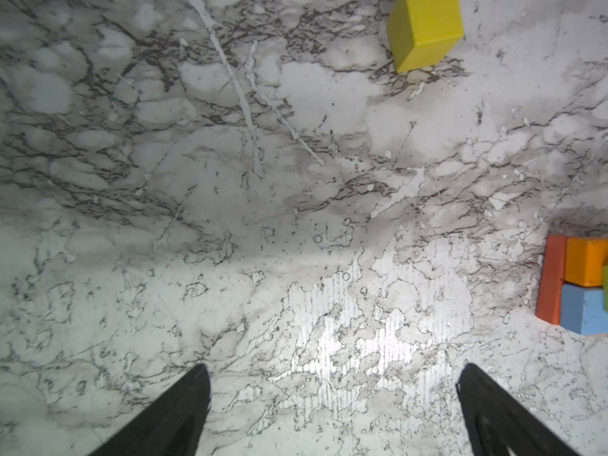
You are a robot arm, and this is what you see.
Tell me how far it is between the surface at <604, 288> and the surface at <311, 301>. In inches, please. 7.5
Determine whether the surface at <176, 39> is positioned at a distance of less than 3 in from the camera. no
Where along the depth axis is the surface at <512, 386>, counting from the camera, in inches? 7.0
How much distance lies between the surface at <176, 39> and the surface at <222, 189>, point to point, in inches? 3.3
